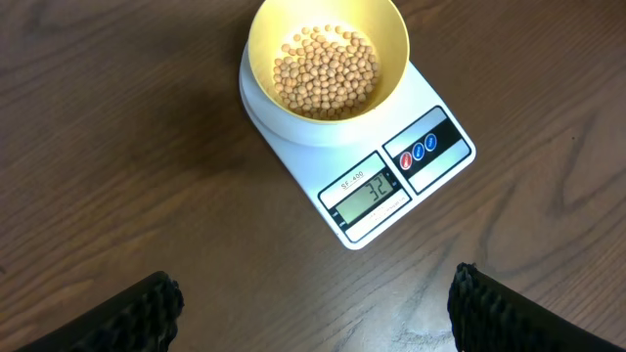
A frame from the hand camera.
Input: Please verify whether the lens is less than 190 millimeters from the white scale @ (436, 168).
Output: no
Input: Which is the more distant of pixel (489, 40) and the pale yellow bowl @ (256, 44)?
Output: Pixel (489, 40).
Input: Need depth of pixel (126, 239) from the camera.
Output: 292 millimeters from the camera.
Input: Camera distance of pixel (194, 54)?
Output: Roughly 321 millimeters from the viewpoint.
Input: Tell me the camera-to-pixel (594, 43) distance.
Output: 328 millimeters, roughly.
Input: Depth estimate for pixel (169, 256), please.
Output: Pixel (169, 256) sits about 290 millimeters away.
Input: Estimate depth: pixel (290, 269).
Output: Estimated at 290 millimeters.
